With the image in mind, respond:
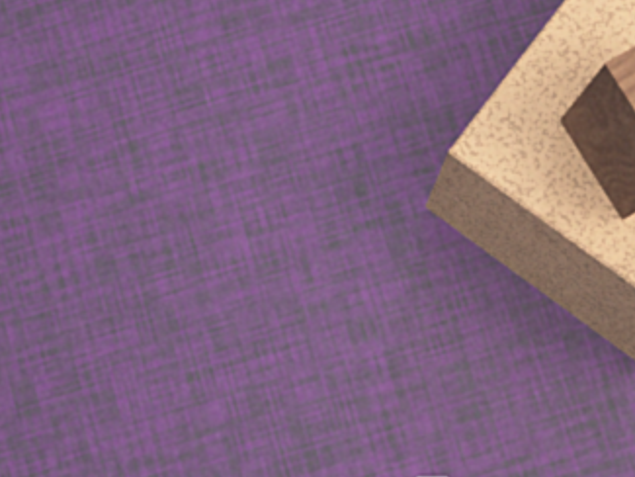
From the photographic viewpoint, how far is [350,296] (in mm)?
229

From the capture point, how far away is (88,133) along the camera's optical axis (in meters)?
0.25

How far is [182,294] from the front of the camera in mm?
232

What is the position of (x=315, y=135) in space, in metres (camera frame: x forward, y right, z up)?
(0.242, -0.001, 0.036)

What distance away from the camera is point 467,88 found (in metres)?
0.24

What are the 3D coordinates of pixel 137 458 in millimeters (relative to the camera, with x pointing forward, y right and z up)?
(220, -63, -77)

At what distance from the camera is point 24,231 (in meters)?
0.24

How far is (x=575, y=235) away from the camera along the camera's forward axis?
0.17m

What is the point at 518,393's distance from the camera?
0.22 metres

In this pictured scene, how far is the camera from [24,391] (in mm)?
227

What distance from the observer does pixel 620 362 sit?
0.22m
